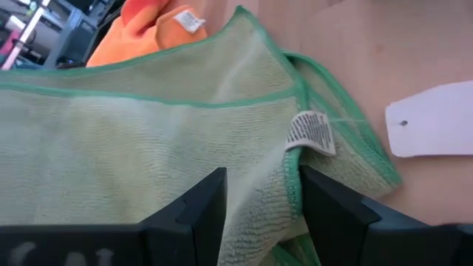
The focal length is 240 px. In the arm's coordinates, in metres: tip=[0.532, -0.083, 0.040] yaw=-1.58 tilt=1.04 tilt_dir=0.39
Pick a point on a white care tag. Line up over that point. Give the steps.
White care tag: pixel (429, 118)
Going straight down, the gripper lands at: (292, 197)
Error right in the picture ≈ 0.075 m
Error up in the picture ≈ 0.025 m
Picture right, in the arm's axes = (cos(yaw), sin(yaw)) = (cos(-1.58), sin(-1.58)) = (-0.009, -1.000)
Picture up, in the arm's axes = (-sin(yaw), cos(yaw)) = (1.000, -0.009)
Move = error right × picture right + error up × picture up = 0.075 × (-0.009, -1.000) + 0.025 × (1.000, -0.009) = (0.024, -0.075) m
New position = tip + move = (0.532, -0.083) + (0.024, -0.075) = (0.556, -0.158) m
Length of the move = √(0.024² + (-0.075)²) = 0.079 m
Lined up before moving (within 0.02 m)? 0.079 ≥ 0.02, so no
